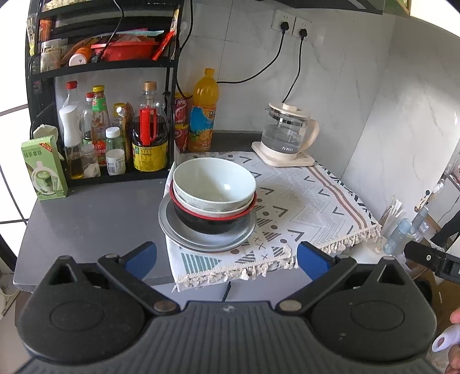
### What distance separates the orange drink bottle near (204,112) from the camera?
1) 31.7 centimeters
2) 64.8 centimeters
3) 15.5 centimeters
2) 64.8 centimeters

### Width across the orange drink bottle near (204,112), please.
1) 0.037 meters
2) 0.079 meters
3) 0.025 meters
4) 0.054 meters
2) 0.079 meters

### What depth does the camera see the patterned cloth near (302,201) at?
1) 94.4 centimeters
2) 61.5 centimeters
2) 61.5 centimeters

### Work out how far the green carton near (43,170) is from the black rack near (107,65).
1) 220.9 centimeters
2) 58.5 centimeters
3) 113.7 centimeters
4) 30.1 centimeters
4) 30.1 centimeters

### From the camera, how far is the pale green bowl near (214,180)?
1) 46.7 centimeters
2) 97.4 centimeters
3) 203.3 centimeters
1) 46.7 centimeters

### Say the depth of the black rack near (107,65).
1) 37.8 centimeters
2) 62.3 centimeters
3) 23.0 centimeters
1) 37.8 centimeters

